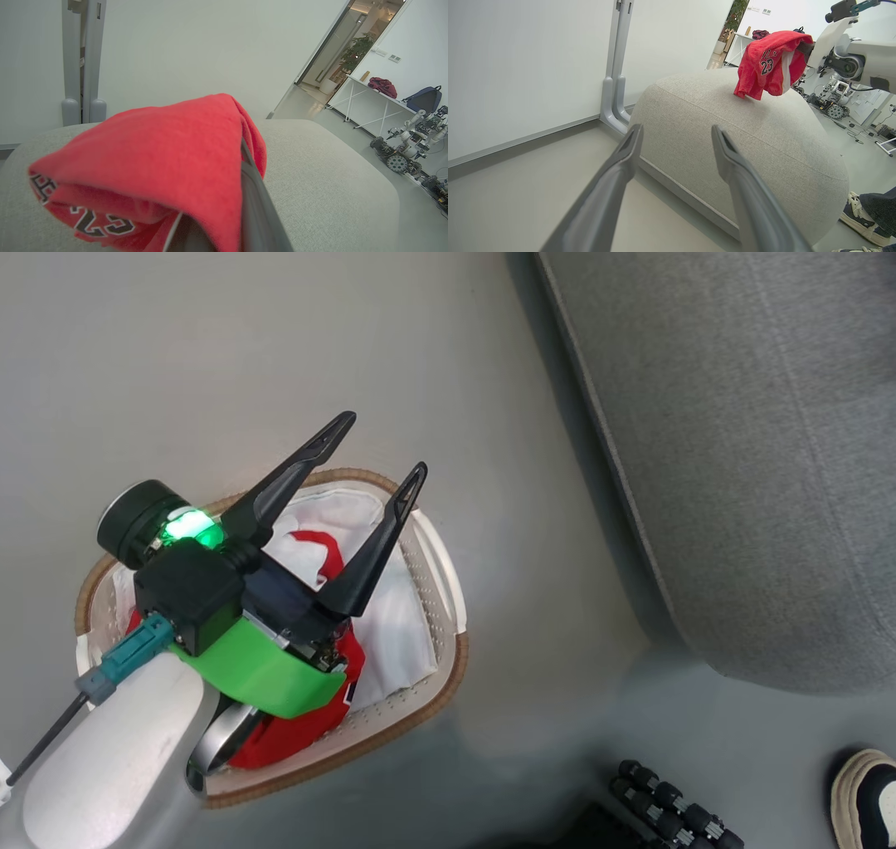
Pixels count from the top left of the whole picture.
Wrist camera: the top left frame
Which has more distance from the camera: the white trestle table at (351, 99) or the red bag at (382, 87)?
It would be the white trestle table.
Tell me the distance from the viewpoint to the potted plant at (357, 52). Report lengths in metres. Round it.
Approximately 3.46 metres.
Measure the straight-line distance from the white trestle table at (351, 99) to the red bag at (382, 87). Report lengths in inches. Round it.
Roughly 20 inches.
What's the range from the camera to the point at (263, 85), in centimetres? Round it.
Roughly 89 centimetres.
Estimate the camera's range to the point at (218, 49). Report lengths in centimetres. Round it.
62 centimetres or so.
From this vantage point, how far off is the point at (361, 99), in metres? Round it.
The point at (361, 99) sits about 3.01 metres away.
